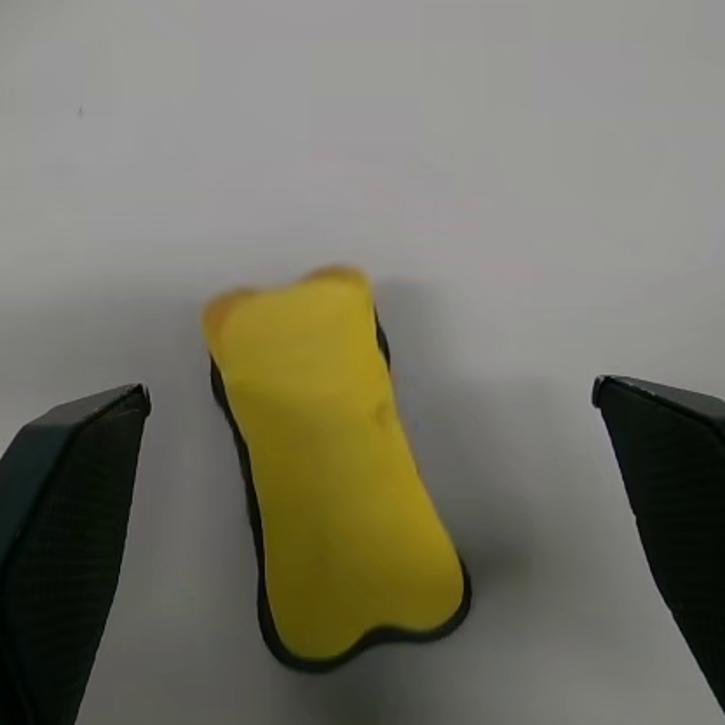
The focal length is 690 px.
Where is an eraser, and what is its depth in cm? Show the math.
Location: (328, 471)
Endpoints: (272, 288), (377, 644)
Size in the image = sqrt((377 - 272)^2 + (644 - 288)^2) = 371 px
True size ≈ 6.4 cm
Depth = focal length * true size / size in the image = 690 * 6.4 / 371 = 11.9 cm
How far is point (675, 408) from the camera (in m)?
0.083
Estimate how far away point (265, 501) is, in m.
0.115
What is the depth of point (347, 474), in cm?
11.4
